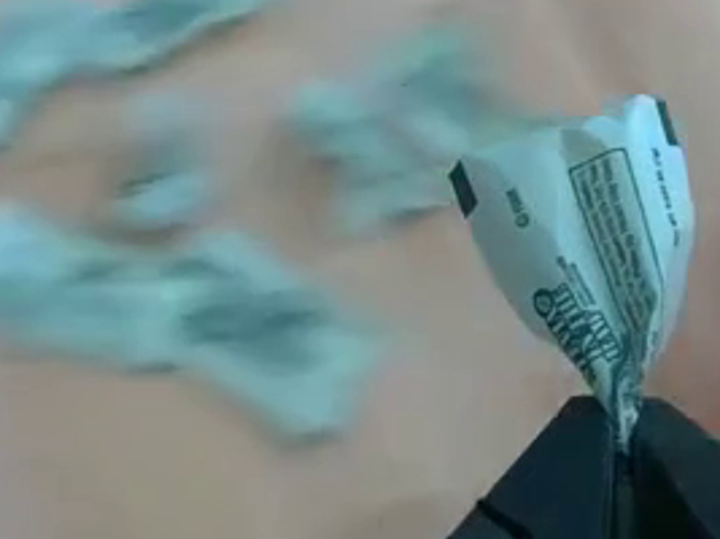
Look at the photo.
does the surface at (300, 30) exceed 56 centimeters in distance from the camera No
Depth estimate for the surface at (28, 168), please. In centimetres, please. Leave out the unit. 26.1
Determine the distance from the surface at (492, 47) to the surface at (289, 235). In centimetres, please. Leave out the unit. 8.1
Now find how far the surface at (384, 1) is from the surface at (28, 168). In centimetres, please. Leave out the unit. 10.9
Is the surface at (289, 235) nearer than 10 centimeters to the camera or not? No
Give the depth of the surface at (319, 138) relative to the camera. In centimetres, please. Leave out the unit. 24.9
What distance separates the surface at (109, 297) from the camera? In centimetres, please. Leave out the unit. 23.6
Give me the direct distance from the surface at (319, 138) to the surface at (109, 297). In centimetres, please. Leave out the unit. 6.7
